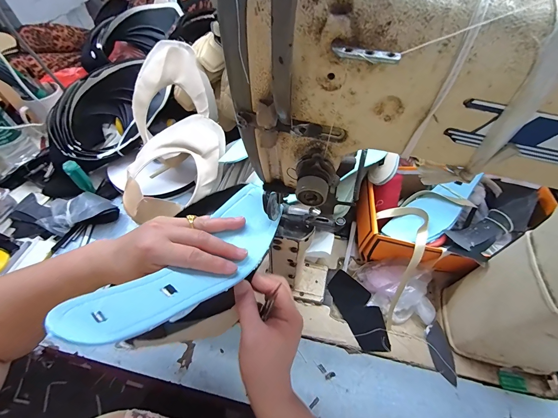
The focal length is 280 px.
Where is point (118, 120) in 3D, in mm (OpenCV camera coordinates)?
(-359, -198, 615)

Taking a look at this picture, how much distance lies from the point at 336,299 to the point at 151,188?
0.40m

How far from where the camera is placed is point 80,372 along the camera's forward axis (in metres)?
1.02

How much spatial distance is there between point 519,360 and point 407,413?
0.17 m

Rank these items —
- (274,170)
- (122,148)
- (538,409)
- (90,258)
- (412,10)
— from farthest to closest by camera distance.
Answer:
(122,148) → (538,409) → (90,258) → (274,170) → (412,10)

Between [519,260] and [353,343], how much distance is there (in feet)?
0.77

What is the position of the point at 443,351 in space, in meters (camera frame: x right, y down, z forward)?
(0.239, 0.207, 0.399)

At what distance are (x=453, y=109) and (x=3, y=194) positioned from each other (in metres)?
0.69

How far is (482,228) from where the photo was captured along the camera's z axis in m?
0.44

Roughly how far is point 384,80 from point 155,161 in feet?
1.81

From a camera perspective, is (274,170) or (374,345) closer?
(274,170)

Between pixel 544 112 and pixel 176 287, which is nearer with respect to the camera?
pixel 544 112

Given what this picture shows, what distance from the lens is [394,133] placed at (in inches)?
6.29

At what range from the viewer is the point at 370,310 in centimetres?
43.6

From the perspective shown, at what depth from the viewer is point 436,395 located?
368 mm

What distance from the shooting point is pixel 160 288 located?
227 millimetres

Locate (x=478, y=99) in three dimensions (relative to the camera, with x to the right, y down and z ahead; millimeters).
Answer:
(96, -53, 132)

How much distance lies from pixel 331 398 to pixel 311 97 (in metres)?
0.38

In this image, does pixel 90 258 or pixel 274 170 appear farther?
pixel 90 258

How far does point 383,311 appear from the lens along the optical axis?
0.43m

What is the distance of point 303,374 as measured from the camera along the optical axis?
38.5 cm

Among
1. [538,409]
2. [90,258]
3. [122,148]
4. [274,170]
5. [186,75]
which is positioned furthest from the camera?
[122,148]

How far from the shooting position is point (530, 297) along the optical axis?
0.28m
